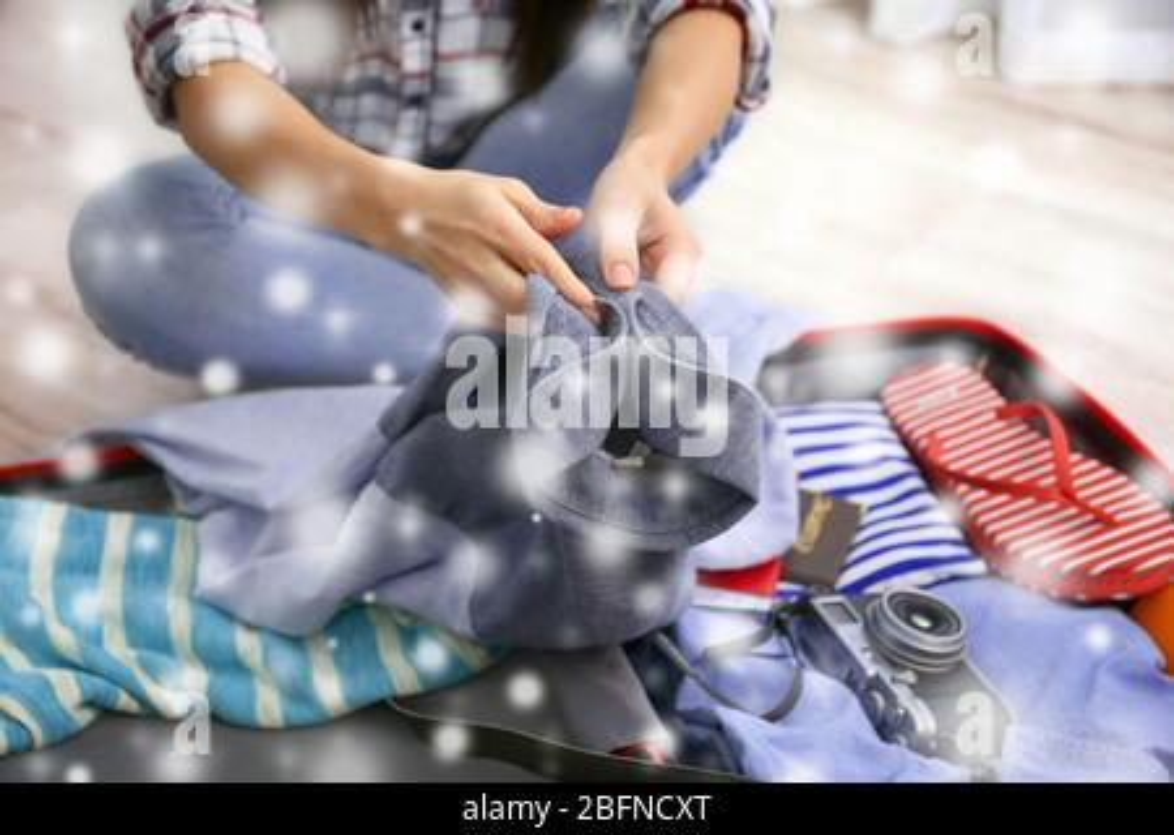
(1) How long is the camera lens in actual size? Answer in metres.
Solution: About 0.07 m.
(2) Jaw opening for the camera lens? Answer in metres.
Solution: About 0.05 m.
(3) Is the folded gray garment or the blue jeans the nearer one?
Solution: The folded gray garment.
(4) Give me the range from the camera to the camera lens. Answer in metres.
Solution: About 1.25 m.
